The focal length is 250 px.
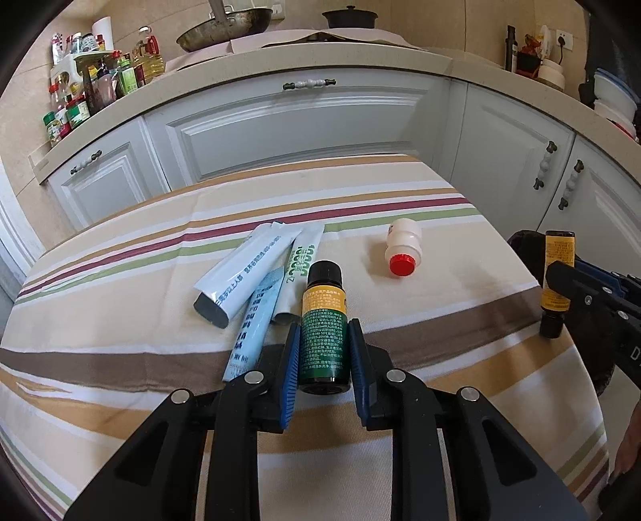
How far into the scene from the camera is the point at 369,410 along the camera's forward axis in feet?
0.218

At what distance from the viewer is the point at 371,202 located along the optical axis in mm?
226

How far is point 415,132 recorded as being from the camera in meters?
0.596

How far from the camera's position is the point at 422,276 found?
16.3cm

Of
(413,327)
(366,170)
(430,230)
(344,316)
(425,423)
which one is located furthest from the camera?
(366,170)

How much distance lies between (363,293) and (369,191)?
0.128m

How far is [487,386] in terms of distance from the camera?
10.6cm

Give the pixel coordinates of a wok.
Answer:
(224,28)

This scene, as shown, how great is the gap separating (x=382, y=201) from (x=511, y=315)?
15.4 centimetres

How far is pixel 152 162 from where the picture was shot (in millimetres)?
451

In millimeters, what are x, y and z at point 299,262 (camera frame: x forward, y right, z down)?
(164, -16, -4)

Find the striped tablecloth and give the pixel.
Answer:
(119, 360)

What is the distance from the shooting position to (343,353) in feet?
0.341

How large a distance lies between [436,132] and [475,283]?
65.6 cm

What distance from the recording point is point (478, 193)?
565 millimetres

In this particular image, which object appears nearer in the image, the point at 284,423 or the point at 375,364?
the point at 284,423

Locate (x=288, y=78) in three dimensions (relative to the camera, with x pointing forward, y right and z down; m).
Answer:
(0.417, -0.079, -0.420)

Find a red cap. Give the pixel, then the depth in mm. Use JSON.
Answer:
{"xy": [402, 266], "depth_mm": 155}

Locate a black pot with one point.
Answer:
(350, 17)

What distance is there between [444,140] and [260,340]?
0.783 metres

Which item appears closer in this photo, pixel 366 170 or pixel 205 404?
pixel 205 404
